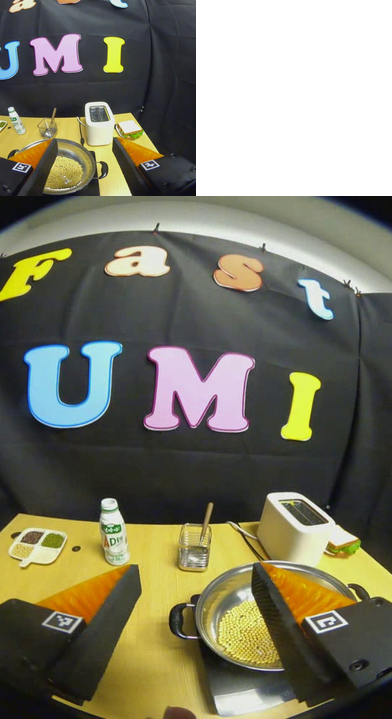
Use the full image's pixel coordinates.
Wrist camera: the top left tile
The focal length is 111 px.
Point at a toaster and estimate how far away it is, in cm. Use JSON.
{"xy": [99, 123], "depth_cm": 43.6}
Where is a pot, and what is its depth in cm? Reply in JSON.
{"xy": [83, 157], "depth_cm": 32.2}
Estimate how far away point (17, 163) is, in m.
0.07
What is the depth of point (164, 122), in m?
0.73
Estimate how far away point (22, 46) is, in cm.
70.9
